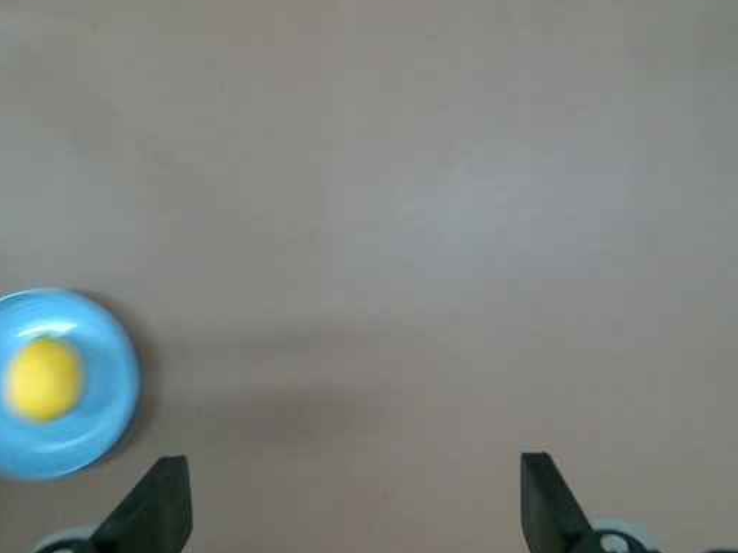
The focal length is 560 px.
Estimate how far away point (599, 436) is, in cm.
61.2
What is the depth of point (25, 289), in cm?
62.1
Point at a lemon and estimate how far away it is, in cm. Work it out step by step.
Location: (44, 379)
Edge pixels: (30, 420), (58, 338)
Span in pixels = sqrt((58 - 30)^2 + (420 - 338)^2) = 87 px
Physical span: about 8.3 cm
Depth = focal length * physical span / span in pixels = 560 * 8.3 / 87 = 53.4 cm
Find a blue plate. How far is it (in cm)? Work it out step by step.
Location: (103, 343)
Edge pixels: (38, 289), (38, 479)
Span in pixels = 479 - 289 = 190 px
Physical span: about 20.2 cm
Depth = focal length * physical span / span in pixels = 560 * 20.2 / 190 = 59.5 cm
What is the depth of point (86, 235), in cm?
62.1
